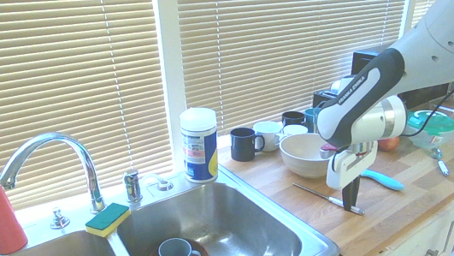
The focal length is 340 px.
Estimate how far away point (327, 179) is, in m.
0.793
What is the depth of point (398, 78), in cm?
52.6
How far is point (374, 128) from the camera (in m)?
0.669
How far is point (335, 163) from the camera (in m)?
0.775
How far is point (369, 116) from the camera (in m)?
0.665
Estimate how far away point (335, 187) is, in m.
0.784
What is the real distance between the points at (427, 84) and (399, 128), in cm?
17.2
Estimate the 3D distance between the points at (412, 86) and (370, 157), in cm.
37.9
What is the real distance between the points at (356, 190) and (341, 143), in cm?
26.0
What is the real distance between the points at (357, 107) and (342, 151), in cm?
21.0
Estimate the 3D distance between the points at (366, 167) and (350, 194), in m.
0.084
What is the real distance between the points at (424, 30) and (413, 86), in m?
0.085
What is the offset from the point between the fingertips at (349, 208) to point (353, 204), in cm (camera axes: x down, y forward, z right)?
-1.3, -0.7, 0.8
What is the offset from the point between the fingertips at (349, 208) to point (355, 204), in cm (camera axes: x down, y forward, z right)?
-1.3, -0.8, 1.2
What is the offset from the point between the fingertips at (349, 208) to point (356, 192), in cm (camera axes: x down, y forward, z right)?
-4.6, -1.9, 1.0
